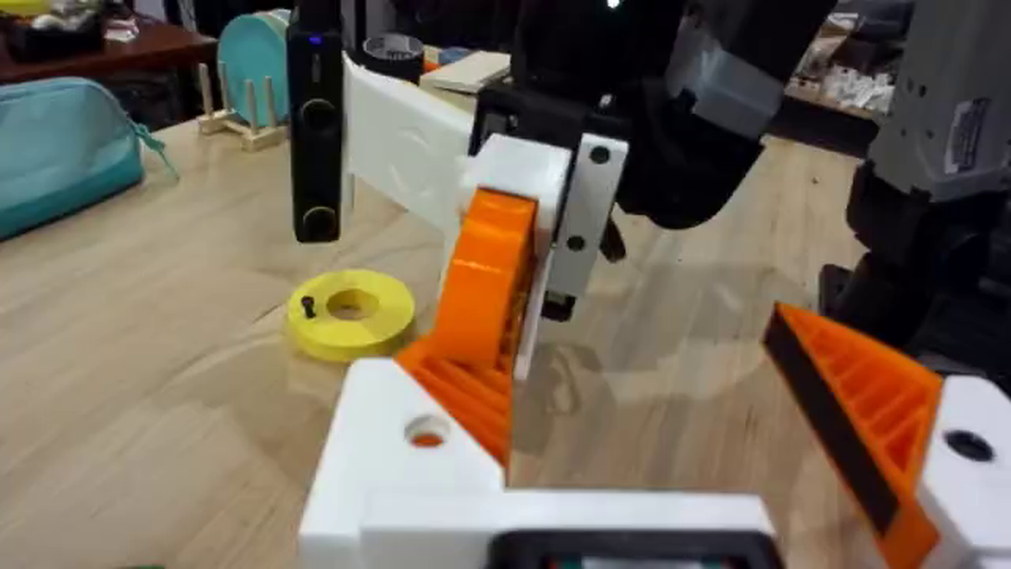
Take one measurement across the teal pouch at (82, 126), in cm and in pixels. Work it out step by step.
True size ≈ 10.7 cm
Endpoints: (82, 79), (82, 206)
Size in the image = 206 − 79 = 127 px
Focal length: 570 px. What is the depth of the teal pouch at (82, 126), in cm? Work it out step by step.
Distance from the camera = focal length × true size / size in the image = 570 × 10.7 / 127 = 48.0 cm
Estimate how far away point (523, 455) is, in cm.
34.5
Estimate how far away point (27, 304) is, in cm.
39.9
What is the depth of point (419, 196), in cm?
28.7
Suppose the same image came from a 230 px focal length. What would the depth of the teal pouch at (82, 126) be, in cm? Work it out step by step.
Distance from the camera = focal length × true size / size in the image = 230 × 10.7 / 127 = 19.4 cm
